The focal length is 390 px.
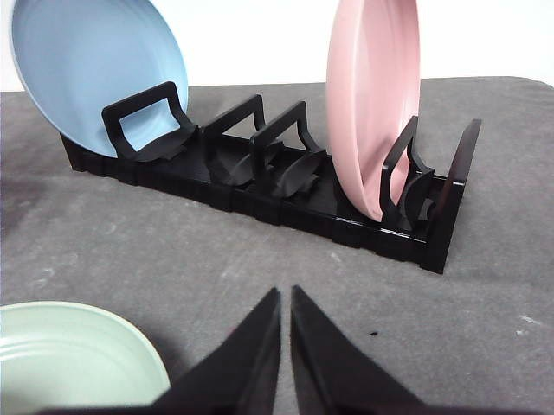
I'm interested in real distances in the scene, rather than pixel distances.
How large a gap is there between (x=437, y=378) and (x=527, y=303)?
0.313ft

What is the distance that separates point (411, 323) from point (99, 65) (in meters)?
0.401

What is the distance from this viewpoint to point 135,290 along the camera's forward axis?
288 millimetres

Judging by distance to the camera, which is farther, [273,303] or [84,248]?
[84,248]

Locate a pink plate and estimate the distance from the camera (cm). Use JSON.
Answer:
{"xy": [372, 104], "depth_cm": 34.1}

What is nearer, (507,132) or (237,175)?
(237,175)

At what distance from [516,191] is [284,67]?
44.1 centimetres

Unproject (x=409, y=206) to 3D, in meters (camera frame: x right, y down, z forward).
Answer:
(0.105, 0.000, 0.330)

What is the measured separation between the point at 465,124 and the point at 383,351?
0.387 metres

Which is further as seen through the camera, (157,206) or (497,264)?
(157,206)

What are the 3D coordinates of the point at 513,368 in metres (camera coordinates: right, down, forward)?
(0.134, 0.095, 0.230)

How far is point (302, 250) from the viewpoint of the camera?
322mm

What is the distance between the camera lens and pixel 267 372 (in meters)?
0.087

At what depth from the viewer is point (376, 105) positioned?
34.9 cm

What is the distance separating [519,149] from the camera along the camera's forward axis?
462mm

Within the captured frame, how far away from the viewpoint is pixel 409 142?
0.324 m

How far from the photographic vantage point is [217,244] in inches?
13.01

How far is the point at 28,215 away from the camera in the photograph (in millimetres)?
370
